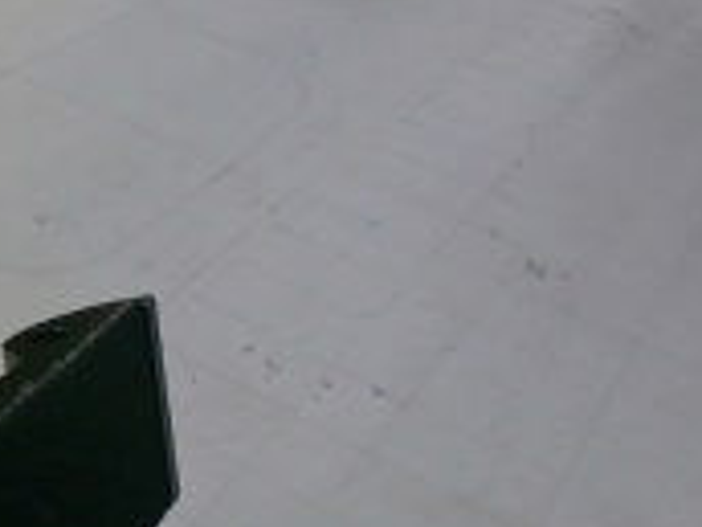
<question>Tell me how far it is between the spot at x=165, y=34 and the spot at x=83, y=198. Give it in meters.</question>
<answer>My estimate is 0.111 m.</answer>
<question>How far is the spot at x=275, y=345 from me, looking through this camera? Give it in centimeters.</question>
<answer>Approximately 25.9 cm.</answer>
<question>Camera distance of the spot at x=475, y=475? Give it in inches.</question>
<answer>Looks like 8.9 in.</answer>
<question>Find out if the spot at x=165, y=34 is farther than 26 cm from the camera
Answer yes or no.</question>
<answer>yes</answer>
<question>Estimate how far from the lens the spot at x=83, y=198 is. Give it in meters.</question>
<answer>I'd say 0.305 m.</answer>
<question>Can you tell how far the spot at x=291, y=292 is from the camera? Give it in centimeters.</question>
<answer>The spot at x=291, y=292 sits about 27.5 cm away.</answer>
